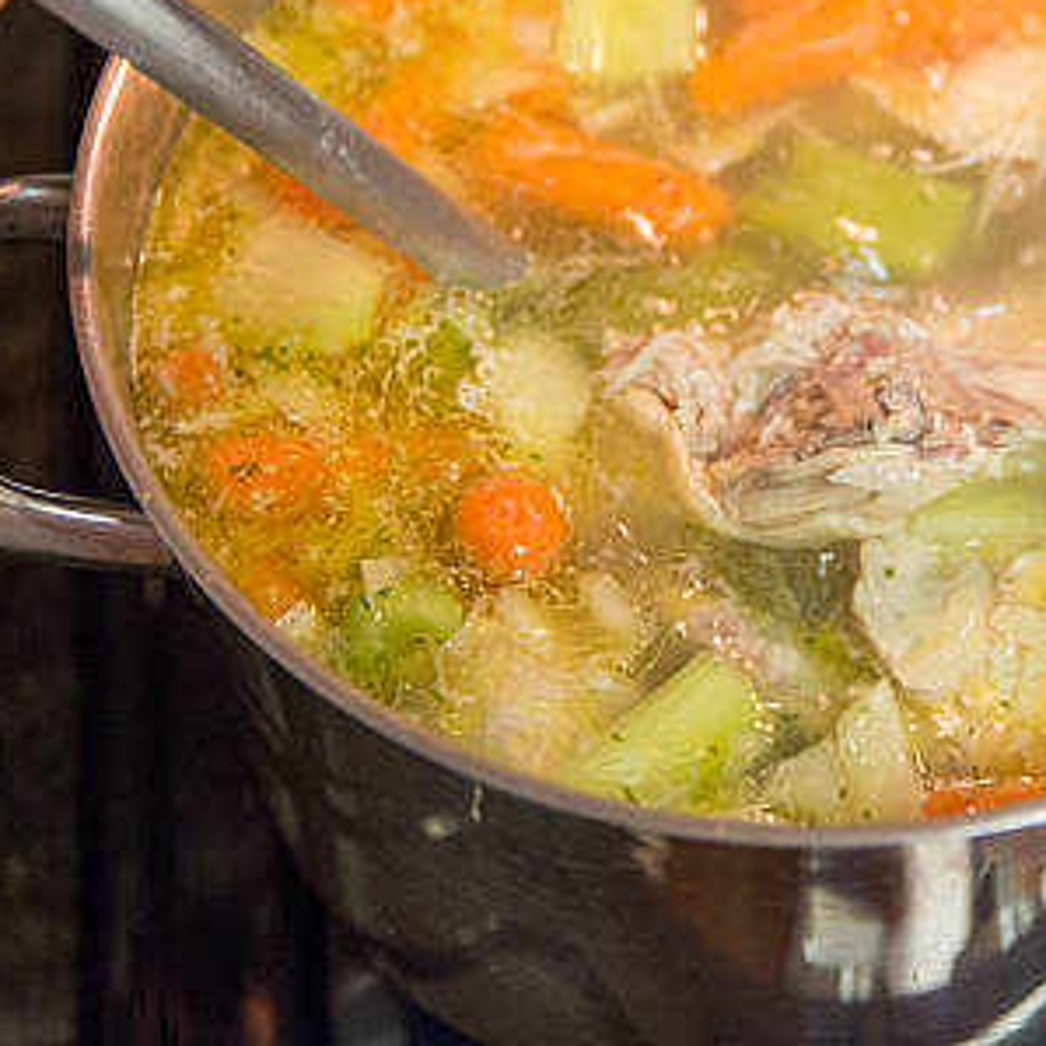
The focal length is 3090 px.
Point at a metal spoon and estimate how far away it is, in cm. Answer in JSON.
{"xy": [246, 92], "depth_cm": 49.3}
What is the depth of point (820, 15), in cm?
60.2
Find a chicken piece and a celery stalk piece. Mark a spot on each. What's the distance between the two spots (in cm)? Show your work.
Chicken piece: pixel (834, 421), depth ≈ 53.1 cm
Celery stalk piece: pixel (862, 208), depth ≈ 57.6 cm
Gap in the image plane ≈ 3.9 cm
Depth gap = 57.6 - 53.1 = 4.5 cm
Distance = √(gap in the image plane² + depth gap²) = √(3.9² + 4.5²) = 6.0 cm
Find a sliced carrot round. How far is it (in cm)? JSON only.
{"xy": [984, 795], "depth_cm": 49.7}
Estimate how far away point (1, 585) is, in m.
0.625
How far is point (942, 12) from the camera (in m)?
0.608
